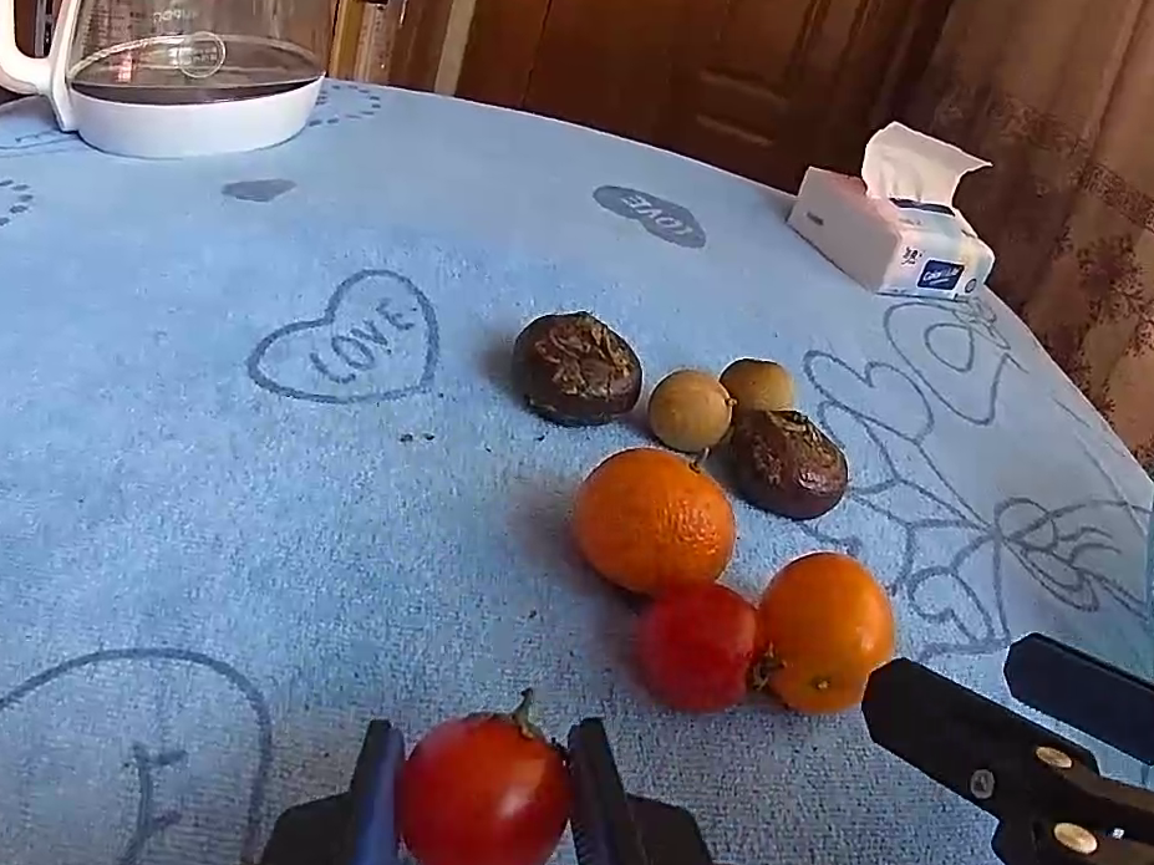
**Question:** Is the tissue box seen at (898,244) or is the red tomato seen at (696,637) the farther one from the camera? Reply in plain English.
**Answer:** The tissue box is more distant.

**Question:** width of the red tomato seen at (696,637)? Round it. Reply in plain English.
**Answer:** It's about 3 cm across.

